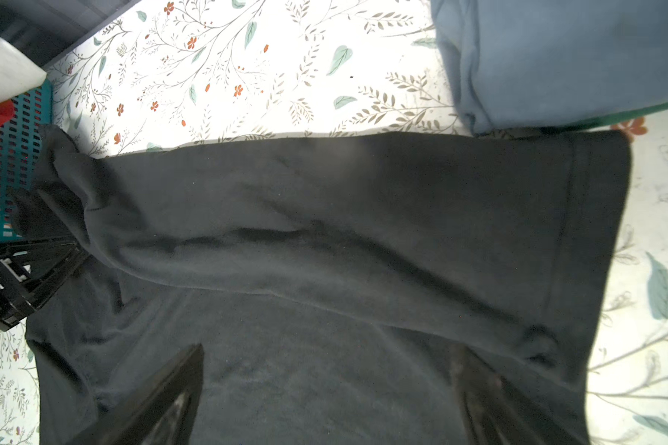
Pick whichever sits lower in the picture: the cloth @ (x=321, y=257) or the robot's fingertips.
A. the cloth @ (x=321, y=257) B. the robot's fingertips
B. the robot's fingertips

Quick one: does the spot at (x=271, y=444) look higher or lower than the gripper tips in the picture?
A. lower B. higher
A. lower

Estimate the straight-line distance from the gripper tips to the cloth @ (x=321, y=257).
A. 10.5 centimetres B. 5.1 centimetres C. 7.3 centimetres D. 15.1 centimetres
A. 10.5 centimetres

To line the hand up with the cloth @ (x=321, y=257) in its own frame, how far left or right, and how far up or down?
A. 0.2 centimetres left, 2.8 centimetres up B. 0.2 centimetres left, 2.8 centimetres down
B. 0.2 centimetres left, 2.8 centimetres down

